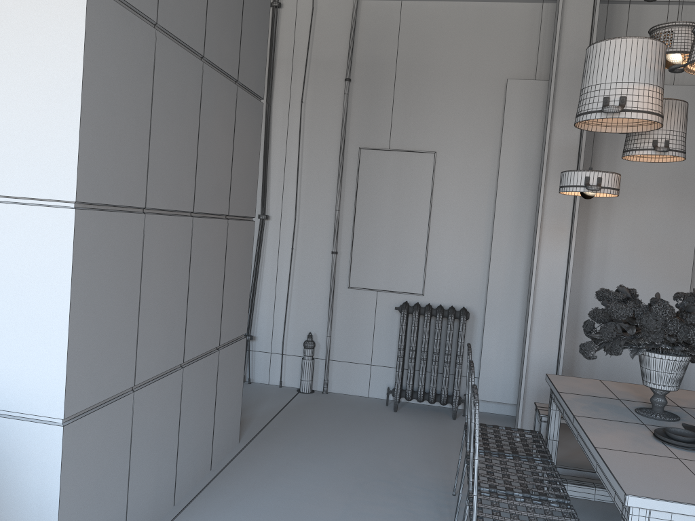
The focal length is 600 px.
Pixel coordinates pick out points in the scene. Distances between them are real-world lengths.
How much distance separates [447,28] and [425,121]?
0.86m

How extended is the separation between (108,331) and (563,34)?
4053 millimetres

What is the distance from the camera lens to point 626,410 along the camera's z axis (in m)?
3.06

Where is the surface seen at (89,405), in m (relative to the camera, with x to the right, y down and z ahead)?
(-1.04, 0.58, 2.43)

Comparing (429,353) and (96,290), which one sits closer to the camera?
(96,290)

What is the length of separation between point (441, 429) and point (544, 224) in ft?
6.13

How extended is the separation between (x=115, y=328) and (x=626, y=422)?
7.78 feet

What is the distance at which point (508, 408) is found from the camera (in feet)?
18.1

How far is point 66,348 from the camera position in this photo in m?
2.25

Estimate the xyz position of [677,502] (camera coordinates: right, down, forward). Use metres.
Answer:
(1.09, 0.80, 1.98)

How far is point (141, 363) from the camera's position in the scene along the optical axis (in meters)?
2.81

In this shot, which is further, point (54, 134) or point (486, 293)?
point (486, 293)

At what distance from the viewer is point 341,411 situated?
5.24m

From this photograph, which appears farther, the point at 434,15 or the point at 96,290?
the point at 434,15

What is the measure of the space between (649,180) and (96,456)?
466 cm

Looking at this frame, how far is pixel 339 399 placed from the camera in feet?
18.4

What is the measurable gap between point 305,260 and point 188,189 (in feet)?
8.95

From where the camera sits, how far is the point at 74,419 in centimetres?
234

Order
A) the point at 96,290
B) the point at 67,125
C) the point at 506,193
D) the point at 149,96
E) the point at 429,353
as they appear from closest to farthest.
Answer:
the point at 67,125
the point at 96,290
the point at 149,96
the point at 506,193
the point at 429,353

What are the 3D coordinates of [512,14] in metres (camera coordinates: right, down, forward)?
(1.47, -2.20, 5.38)

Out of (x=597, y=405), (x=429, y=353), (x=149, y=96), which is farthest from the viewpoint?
(x=429, y=353)

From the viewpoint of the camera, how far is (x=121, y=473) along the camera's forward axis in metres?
2.72

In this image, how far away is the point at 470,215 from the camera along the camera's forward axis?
5.52 meters
